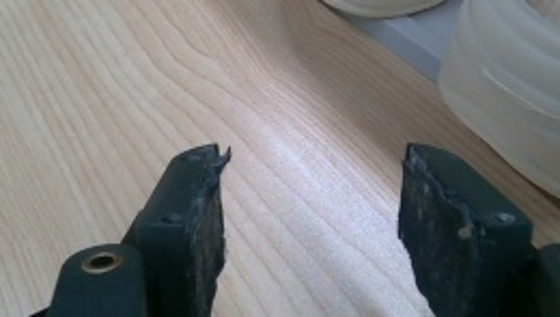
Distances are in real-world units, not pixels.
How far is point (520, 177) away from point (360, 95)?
65 mm
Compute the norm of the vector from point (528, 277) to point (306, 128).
119 mm
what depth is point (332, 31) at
209 mm
